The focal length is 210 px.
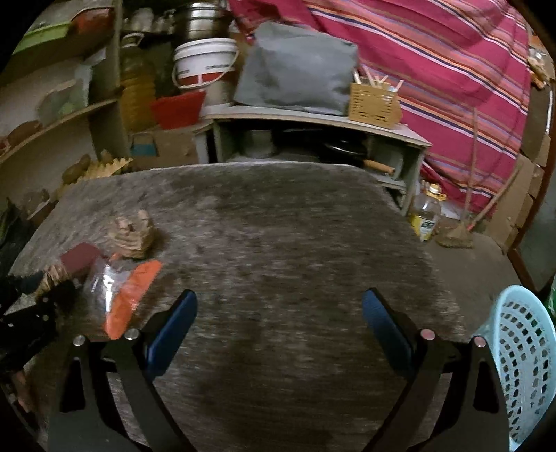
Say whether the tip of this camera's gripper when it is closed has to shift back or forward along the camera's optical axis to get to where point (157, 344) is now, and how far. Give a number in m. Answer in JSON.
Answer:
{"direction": "back", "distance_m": 0.066}

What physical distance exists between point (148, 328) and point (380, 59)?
3.646ft

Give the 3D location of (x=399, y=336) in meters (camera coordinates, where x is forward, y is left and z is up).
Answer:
(0.068, -0.048, -0.044)

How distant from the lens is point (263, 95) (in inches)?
28.65

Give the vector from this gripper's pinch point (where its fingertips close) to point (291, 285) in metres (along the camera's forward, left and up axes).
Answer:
(0.058, -0.010, -0.015)

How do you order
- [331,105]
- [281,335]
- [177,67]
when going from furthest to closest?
1. [177,67]
2. [331,105]
3. [281,335]

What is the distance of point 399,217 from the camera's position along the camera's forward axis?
0.878 feet

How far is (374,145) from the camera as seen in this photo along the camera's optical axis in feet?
2.373

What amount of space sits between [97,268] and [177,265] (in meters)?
0.096

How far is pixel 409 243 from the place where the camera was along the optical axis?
0.739 feet

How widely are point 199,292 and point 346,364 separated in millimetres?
138

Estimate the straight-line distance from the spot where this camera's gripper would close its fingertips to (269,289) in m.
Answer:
0.059

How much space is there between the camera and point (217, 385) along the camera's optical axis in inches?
4.55

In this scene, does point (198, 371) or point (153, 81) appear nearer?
point (198, 371)

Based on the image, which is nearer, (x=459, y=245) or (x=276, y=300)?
(x=276, y=300)

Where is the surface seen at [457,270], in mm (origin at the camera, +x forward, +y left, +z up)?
(799, -920, -218)

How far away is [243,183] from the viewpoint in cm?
33.1

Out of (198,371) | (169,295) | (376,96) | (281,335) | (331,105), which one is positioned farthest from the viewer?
(331,105)

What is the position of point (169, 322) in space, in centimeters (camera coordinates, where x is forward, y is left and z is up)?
(7.7, 4.7, -4.0)

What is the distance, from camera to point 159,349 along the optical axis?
0.063 metres

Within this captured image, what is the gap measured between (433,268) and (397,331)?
17.9 centimetres

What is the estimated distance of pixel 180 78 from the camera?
0.697 m

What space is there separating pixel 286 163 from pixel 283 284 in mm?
256

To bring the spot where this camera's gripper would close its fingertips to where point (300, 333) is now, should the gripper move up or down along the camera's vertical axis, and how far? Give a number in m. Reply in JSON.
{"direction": "down", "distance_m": 0.045}

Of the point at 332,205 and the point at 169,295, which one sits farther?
the point at 332,205

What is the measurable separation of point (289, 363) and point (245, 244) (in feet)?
0.434

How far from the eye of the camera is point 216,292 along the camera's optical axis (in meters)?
0.180
